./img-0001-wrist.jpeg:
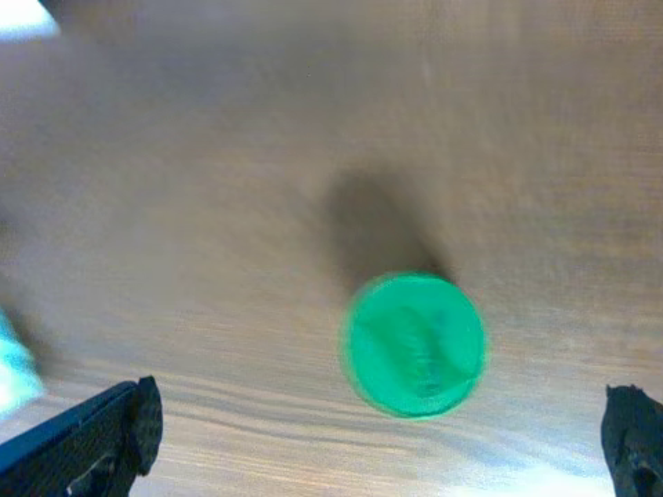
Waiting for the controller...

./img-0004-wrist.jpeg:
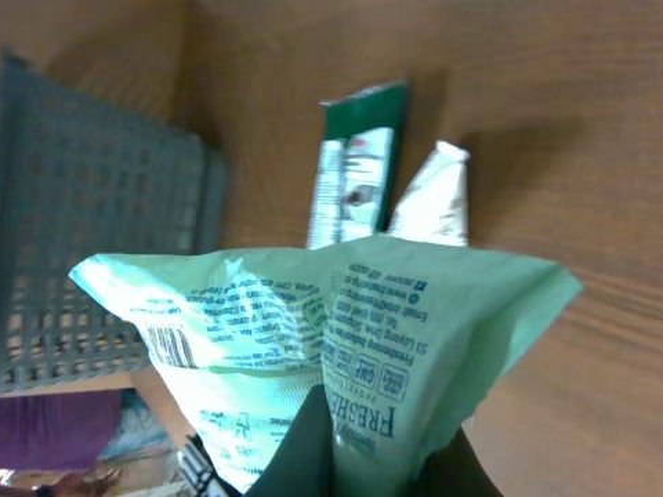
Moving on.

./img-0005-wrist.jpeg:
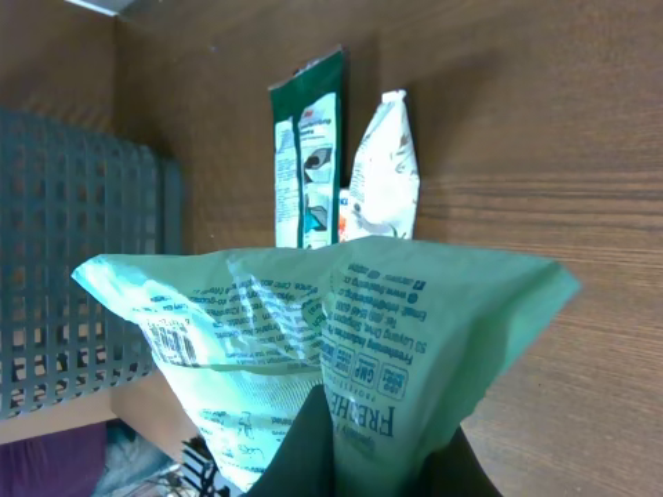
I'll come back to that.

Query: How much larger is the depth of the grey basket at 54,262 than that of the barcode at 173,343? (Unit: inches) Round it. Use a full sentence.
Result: The grey basket at 54,262 sits deeper in the scene than the barcode at 173,343, by 18 inches.
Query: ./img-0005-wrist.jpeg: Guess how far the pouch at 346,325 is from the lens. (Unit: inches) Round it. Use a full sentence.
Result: The camera is separated from the pouch at 346,325 by 3 inches.
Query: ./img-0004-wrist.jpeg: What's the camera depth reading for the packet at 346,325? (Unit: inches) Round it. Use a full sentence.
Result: The packet at 346,325 sits 3 inches from the camera.
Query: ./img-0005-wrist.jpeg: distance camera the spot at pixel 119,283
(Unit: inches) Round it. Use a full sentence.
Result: The depth of the spot at pixel 119,283 is 5 inches.
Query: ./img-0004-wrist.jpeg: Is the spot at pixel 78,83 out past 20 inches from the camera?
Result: Yep
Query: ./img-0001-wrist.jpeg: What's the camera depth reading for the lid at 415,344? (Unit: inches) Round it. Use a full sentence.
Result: From where the picture was taken, the lid at 415,344 is about 8 inches away.
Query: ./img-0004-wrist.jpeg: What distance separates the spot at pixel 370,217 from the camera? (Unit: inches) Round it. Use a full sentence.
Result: The spot at pixel 370,217 appears at a camera distance of 15 inches.
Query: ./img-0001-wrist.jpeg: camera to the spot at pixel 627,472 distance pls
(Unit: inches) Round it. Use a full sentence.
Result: The estimated depth of the spot at pixel 627,472 from the camera is 3 inches.
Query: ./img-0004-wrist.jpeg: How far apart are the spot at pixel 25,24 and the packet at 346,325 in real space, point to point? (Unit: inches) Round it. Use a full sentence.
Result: The segment joining the spot at pixel 25,24 and the packet at 346,325 has a length of 37 inches.
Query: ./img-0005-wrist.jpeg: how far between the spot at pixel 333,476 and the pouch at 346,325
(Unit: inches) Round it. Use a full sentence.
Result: The spot at pixel 333,476 and the pouch at 346,325 are 1 inch apart.
